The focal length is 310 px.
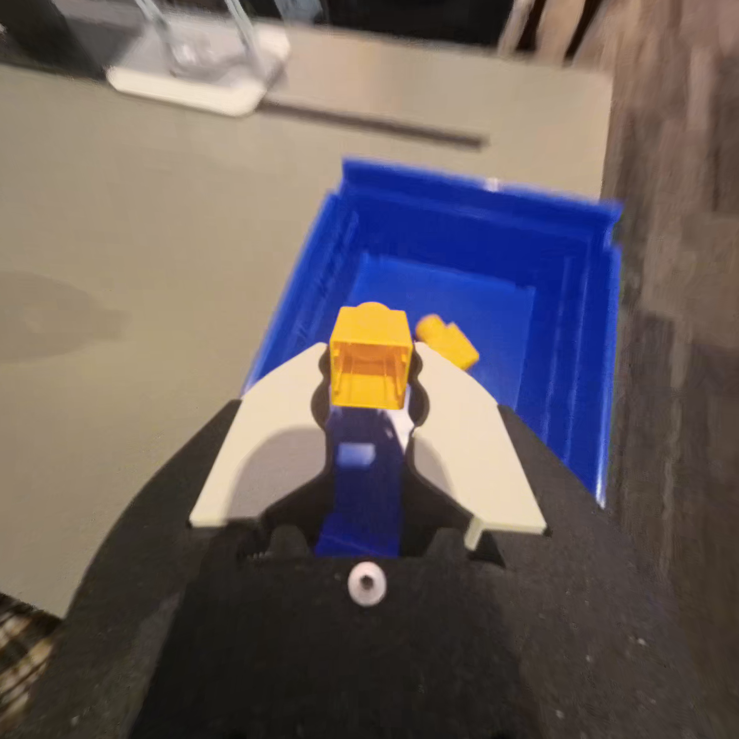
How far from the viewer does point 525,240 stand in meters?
0.268

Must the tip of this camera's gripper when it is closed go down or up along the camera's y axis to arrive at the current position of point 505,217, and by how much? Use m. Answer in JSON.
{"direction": "up", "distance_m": 0.115}

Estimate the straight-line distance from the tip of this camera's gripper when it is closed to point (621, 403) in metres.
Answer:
1.193

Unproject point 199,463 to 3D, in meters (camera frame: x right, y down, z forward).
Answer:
(-0.040, 0.022, 0.073)

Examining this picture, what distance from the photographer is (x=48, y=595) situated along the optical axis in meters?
0.258

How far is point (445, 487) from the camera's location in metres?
0.069

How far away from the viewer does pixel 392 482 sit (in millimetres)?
270

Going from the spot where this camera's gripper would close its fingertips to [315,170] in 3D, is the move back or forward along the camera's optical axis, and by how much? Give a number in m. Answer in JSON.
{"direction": "forward", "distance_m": 0.236}

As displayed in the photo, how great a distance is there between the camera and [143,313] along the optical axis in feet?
1.087

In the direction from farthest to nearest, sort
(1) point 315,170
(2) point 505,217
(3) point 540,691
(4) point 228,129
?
(4) point 228,129
(1) point 315,170
(2) point 505,217
(3) point 540,691

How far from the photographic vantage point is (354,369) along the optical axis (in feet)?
0.410

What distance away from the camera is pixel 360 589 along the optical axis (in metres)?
0.052

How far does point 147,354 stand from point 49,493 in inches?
5.80

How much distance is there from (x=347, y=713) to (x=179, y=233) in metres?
0.438

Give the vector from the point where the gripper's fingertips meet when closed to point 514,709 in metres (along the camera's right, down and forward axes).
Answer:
(0.018, 0.051, -0.106)

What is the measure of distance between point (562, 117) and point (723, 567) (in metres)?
1.247

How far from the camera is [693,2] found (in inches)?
61.32

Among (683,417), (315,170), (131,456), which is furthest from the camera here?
(683,417)

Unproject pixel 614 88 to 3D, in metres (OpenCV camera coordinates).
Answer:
(1.110, -1.270, 1.402)

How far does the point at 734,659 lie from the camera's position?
32.13 inches

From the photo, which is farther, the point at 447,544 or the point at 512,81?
the point at 512,81

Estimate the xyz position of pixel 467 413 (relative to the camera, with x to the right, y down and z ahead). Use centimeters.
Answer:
(2.8, 1.3, 9.0)

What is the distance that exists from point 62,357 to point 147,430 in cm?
13.0

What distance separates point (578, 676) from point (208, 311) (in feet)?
1.193

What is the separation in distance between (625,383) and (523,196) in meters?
1.090

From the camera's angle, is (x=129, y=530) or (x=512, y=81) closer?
(x=129, y=530)

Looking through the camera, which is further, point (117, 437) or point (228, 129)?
point (228, 129)
